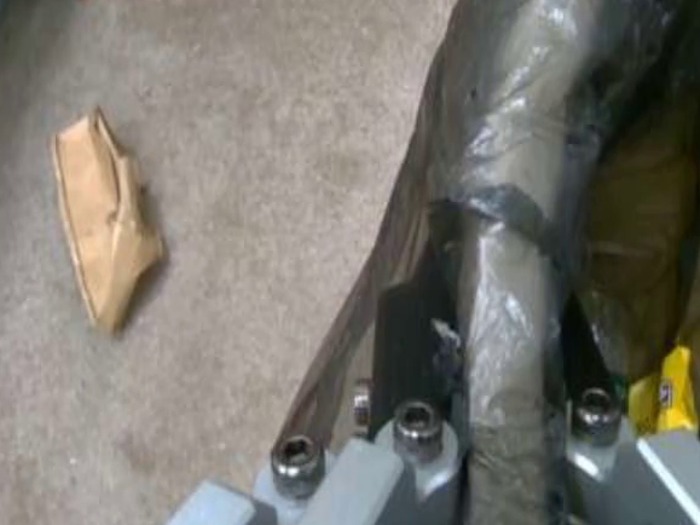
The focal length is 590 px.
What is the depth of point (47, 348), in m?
0.57
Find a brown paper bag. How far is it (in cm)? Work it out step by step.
Position in the image: (113, 243)
Edges: (74, 123), (131, 297)
Apparent span = sqrt((131 - 74)^2 + (297 - 123)^2) = 183 px
True span ≈ 18.4 cm
Depth = focal length * true span / apparent span = 590 * 18.4 / 183 = 59.3 cm
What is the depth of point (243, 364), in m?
0.56
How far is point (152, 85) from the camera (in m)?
0.73
